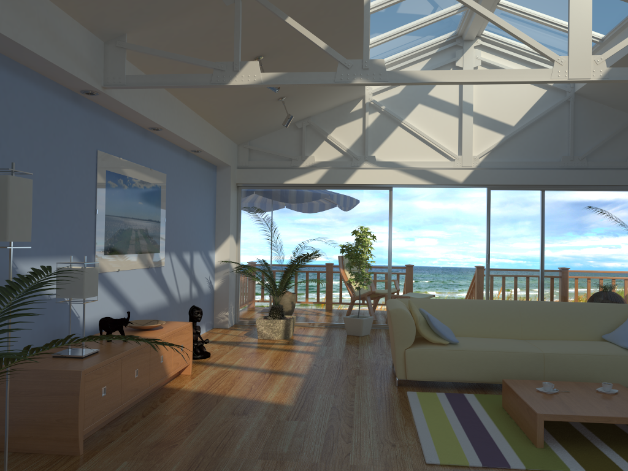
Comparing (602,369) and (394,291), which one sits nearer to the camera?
(602,369)

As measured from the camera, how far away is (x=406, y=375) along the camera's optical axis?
4.40 m

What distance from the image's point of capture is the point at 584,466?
2861 millimetres

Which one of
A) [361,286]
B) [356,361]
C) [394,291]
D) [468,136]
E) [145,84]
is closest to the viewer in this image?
[145,84]

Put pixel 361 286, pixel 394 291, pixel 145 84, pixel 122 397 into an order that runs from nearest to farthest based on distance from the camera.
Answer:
1. pixel 122 397
2. pixel 145 84
3. pixel 361 286
4. pixel 394 291

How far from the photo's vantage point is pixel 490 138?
7.46 m

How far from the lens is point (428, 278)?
14.0 m

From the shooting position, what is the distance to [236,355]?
18.4 ft

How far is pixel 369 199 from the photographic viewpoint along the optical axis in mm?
7627

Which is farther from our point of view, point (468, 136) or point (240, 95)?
point (468, 136)

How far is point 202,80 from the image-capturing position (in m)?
3.74

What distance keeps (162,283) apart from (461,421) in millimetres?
3247

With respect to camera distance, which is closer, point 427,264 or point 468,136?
point 468,136

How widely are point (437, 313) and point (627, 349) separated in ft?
5.05

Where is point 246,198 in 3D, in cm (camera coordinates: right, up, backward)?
(-97, 53, -780)

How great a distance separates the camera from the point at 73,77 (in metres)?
3.48

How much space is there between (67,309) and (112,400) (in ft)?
2.72

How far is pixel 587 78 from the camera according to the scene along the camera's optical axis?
3.48 meters

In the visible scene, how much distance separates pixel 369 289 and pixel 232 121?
295cm

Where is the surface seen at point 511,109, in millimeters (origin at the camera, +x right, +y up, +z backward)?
(2695, 1723, -7435)

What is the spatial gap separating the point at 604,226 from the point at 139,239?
594cm

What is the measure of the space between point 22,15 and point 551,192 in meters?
6.54

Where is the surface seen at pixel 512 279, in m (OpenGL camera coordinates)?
(2.69, -0.59, -7.37)
